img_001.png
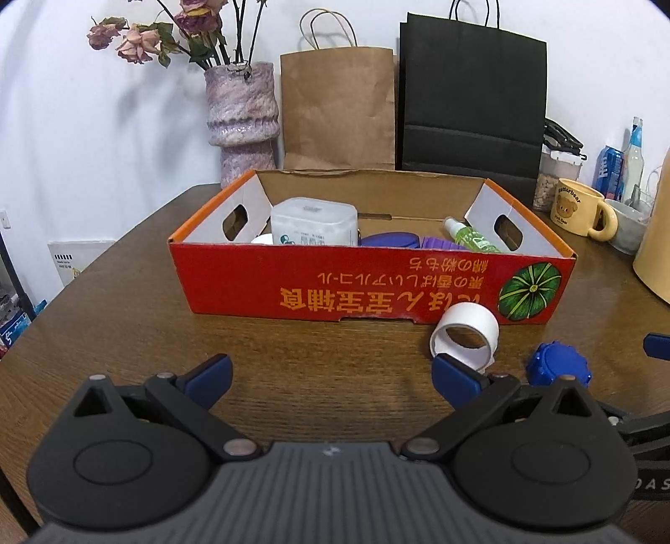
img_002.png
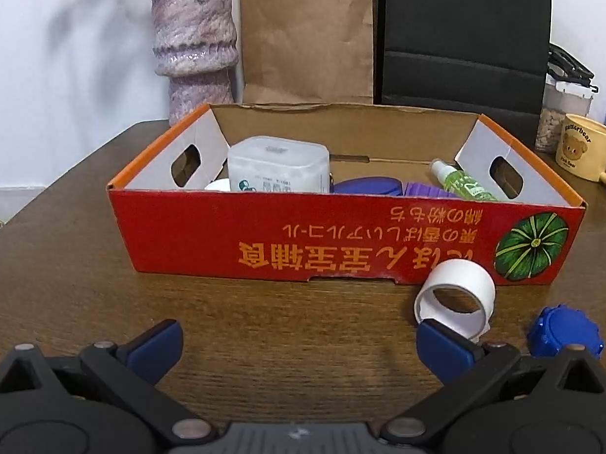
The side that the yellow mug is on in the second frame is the right.
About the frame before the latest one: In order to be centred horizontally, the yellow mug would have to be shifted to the left.
